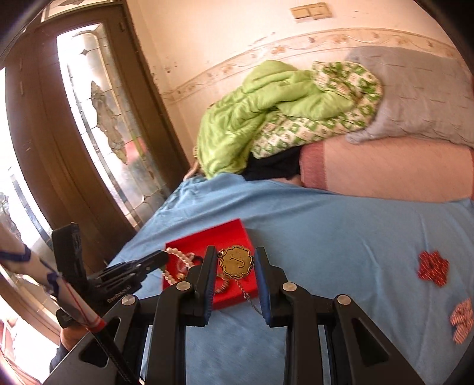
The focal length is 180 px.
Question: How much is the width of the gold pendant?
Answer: about 2.1 centimeters

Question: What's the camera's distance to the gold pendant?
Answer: about 11.7 centimeters

